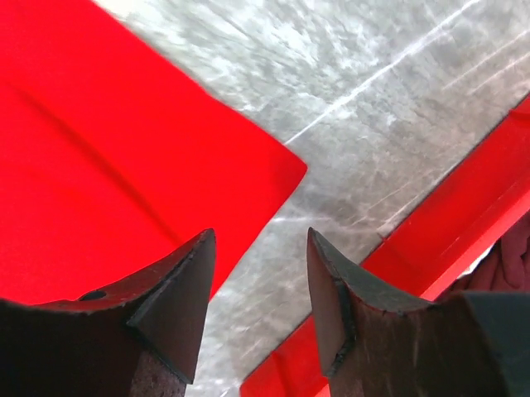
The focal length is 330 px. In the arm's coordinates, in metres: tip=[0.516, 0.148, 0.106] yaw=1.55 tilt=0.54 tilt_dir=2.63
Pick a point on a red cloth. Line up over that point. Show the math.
Red cloth: at (124, 161)
Spot straight below the gripper: (230, 174)
Error right in the picture ≈ -0.066 m
Error up in the picture ≈ 0.016 m
Picture right, in the arm's axes = (cos(yaw), sin(yaw)) = (cos(1.55), sin(1.55)) = (0.021, 1.000)
Picture up, in the arm's axes = (-sin(yaw), cos(yaw)) = (-1.000, 0.021)
Move = error right · picture right + error up · picture up = -0.066 · (0.021, 1.000) + 0.016 · (-1.000, 0.021) = (-0.017, -0.066) m
Goal = tip + move = (0.516, 0.148) + (-0.017, -0.066) = (0.499, 0.082) m
Distance to move = √((-0.017)² + (-0.066)²) = 0.068 m
Lined up already (within 0.02 m)? 0.068 ≥ 0.02, so no
